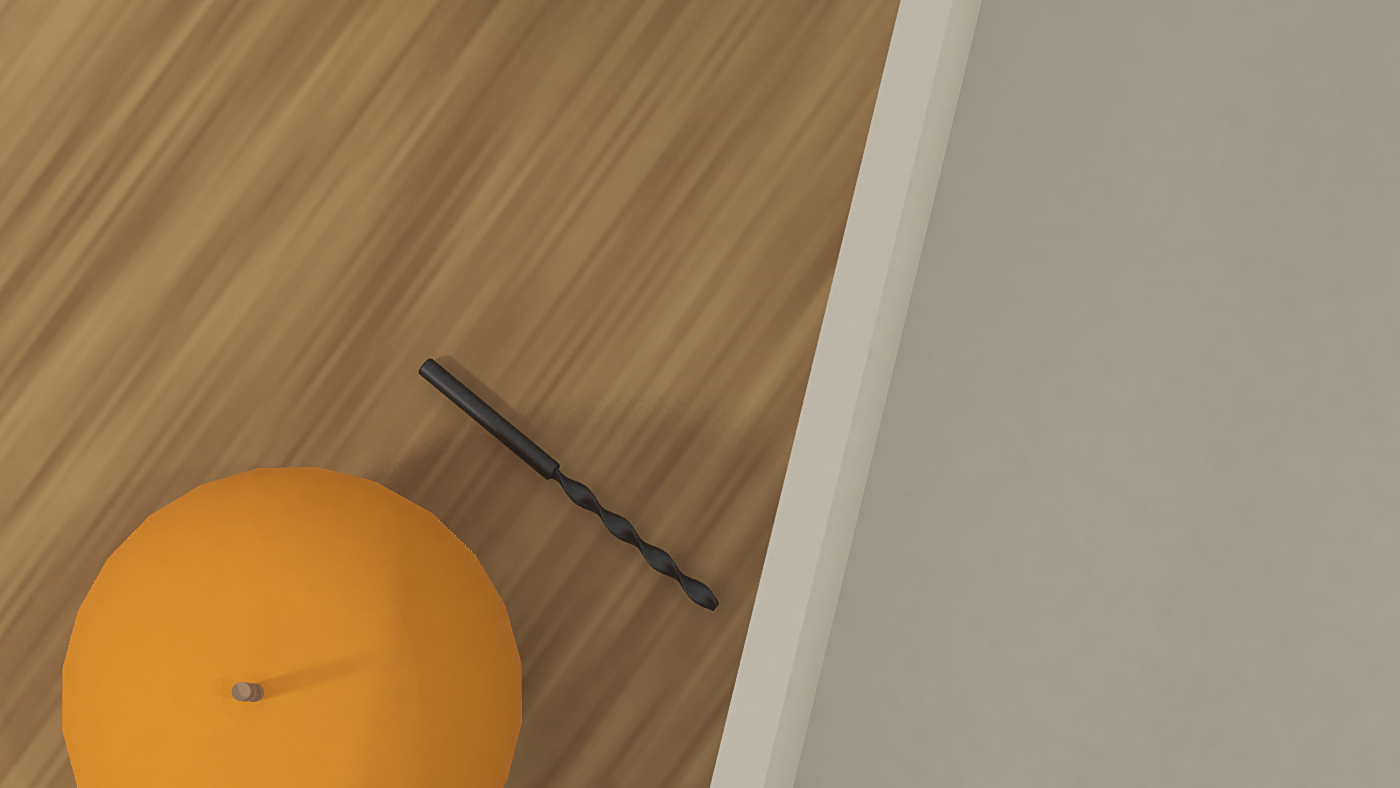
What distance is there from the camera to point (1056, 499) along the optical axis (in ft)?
1.655

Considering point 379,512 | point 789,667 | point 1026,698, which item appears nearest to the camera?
point 789,667

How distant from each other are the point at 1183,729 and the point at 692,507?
81 millimetres

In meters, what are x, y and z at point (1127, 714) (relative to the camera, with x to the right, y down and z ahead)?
(0.064, 0.048, 0.501)

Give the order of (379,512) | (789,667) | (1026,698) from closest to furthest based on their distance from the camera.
(789,667) < (379,512) < (1026,698)

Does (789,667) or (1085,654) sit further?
(1085,654)

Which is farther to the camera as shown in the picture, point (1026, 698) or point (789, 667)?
point (1026, 698)

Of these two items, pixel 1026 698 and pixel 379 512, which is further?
pixel 1026 698

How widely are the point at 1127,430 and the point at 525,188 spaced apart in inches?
3.92

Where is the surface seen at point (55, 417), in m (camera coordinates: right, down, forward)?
(-0.100, 0.004, 0.516)

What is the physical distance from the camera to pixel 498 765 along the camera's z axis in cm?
47.1

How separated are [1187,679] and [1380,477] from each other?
0.138ft

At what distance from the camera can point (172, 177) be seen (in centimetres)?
51.9

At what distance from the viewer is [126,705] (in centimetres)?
45.5

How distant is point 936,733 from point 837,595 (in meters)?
0.028

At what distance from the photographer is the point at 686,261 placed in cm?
51.4

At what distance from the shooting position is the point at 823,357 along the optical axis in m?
0.341

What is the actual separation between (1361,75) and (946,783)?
0.125 m

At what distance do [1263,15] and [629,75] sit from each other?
98 mm

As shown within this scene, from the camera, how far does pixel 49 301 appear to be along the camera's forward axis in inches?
20.41

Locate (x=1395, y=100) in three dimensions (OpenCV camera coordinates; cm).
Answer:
(10.6, -4.5, 50.8)

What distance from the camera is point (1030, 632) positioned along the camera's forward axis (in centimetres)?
50.3

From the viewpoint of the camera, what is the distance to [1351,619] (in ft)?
1.642
